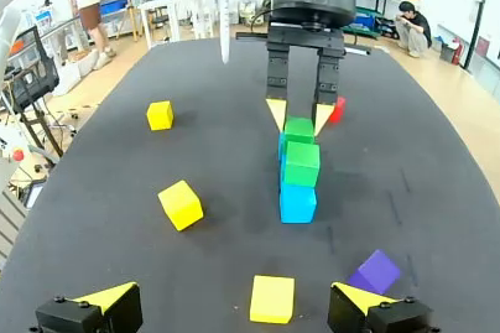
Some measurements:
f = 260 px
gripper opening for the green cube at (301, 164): 3 cm
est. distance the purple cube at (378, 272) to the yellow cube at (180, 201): 18 cm
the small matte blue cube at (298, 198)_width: 3 cm
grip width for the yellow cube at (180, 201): 3 cm
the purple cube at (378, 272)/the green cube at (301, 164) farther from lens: the green cube
